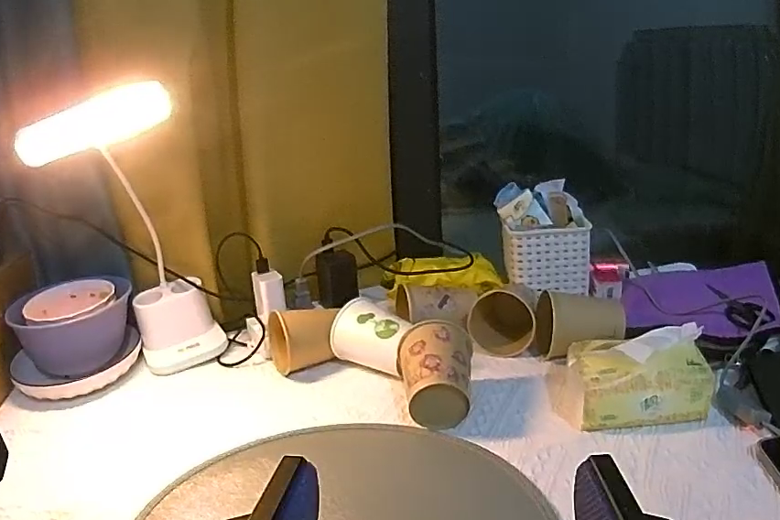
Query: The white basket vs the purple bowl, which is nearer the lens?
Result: the purple bowl
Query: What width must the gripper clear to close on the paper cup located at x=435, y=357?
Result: 0.058 m
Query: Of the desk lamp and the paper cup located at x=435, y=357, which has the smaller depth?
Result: the paper cup
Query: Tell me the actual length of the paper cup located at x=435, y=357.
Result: 0.101 m
